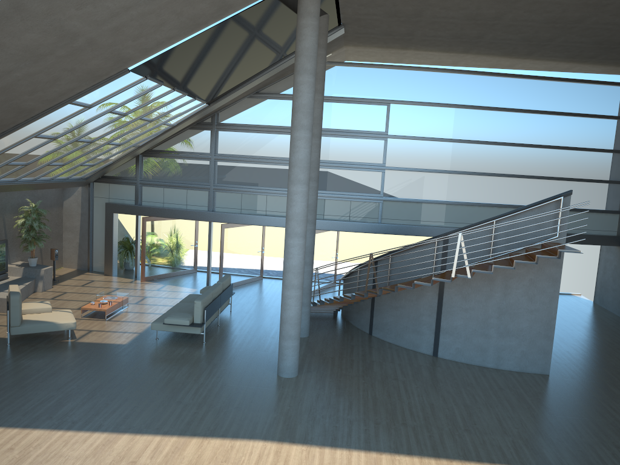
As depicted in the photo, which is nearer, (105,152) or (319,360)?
(319,360)

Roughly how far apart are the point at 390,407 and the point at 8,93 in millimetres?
7645

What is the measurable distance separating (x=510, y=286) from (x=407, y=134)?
6.26 metres

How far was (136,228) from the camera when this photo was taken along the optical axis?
1655 cm

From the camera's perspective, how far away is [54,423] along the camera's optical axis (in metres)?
7.52

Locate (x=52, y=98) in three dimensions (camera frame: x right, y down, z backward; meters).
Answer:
(-4.33, -2.24, -9.02)

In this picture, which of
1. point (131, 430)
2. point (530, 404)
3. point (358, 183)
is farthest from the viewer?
point (358, 183)

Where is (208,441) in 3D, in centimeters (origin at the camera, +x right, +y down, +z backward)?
(-138, 284, -731)

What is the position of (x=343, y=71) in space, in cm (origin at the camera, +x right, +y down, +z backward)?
(95, -454, -1510)

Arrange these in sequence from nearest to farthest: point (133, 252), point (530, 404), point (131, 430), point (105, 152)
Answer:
point (131, 430) → point (530, 404) → point (105, 152) → point (133, 252)

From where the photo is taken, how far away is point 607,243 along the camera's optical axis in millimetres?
15837

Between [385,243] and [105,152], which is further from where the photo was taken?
[385,243]

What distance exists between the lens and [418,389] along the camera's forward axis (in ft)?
31.2

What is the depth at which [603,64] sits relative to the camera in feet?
49.6

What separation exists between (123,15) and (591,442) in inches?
356

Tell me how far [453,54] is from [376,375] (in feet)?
31.3

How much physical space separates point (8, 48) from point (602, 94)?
15210 mm

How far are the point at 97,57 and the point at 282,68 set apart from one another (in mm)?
6185

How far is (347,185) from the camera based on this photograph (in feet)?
50.8

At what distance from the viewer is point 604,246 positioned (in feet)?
55.3

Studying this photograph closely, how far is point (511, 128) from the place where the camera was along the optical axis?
1548 centimetres

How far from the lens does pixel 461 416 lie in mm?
8528

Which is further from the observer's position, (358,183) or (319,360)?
(358,183)
